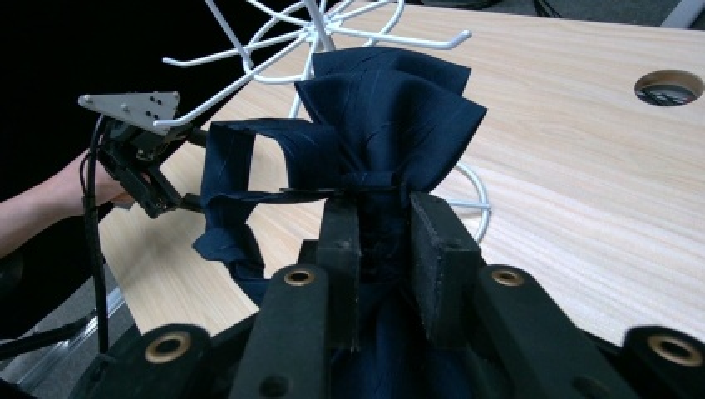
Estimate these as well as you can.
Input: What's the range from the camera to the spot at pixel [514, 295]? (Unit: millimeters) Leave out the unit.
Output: 66
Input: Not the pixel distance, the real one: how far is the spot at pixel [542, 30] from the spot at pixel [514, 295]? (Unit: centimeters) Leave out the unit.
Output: 47.5
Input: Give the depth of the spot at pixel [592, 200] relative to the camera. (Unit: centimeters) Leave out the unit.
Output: 30.1
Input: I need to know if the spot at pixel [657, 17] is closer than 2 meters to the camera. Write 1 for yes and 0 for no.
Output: 1
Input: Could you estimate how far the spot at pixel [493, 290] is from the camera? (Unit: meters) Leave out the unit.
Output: 0.067
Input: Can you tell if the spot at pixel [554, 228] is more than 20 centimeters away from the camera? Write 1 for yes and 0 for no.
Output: 1
